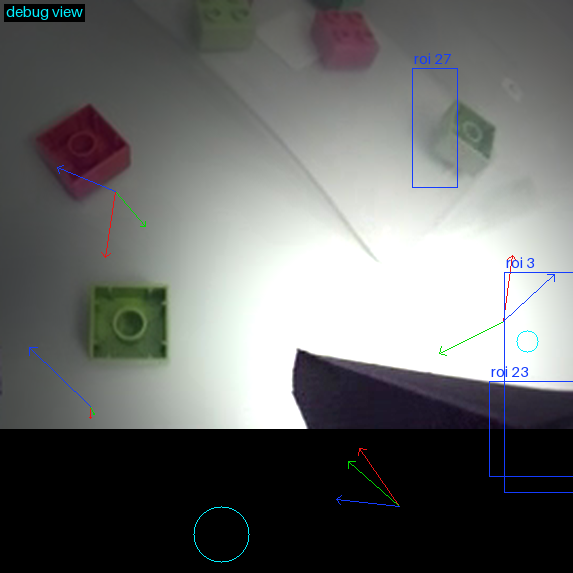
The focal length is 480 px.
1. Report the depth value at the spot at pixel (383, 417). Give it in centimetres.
approximately 7.4 centimeters
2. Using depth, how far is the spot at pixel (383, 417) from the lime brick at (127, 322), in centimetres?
approximately 13.5 centimeters
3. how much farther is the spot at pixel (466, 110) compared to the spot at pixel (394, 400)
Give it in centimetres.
approximately 7.2 centimeters
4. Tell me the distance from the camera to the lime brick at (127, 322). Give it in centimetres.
approximately 18.3 centimeters
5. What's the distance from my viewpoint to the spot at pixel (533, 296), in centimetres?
approximately 26.9 centimeters
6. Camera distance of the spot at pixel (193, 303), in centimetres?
approximately 20.9 centimeters
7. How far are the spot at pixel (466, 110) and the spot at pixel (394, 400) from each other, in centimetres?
approximately 10.3 centimeters
